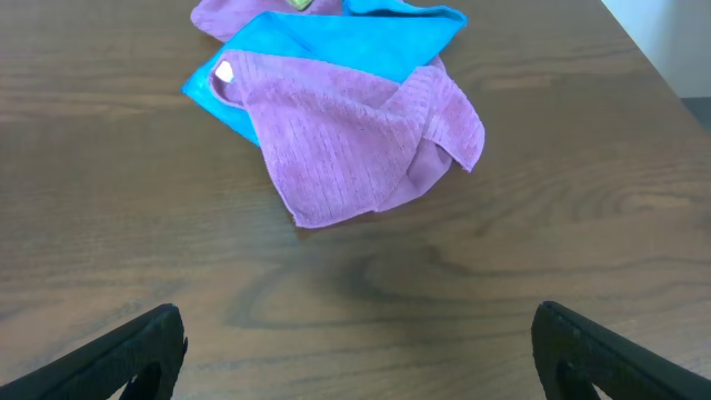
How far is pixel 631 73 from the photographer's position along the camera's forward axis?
1.558ft

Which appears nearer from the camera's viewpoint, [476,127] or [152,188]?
[152,188]

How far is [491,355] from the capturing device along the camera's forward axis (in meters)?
0.287

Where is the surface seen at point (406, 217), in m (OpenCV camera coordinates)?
(0.050, 0.017, 0.335)

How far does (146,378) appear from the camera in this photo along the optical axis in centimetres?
8.2

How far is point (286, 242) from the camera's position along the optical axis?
1.018 ft

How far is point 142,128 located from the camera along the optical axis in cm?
34.6

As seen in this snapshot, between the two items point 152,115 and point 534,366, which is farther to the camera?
point 152,115

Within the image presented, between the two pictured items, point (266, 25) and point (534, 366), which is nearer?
point (534, 366)

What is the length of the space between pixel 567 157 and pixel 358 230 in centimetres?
25.2

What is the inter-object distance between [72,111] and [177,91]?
0.317 ft

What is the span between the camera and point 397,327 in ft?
0.946

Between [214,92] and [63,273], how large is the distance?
0.203 metres

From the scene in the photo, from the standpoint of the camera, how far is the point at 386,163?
329 mm

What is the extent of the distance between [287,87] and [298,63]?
3.9cm

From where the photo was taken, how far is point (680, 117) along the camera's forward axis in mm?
446

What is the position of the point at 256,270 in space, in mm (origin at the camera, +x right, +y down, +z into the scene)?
(-79, 59, 297)
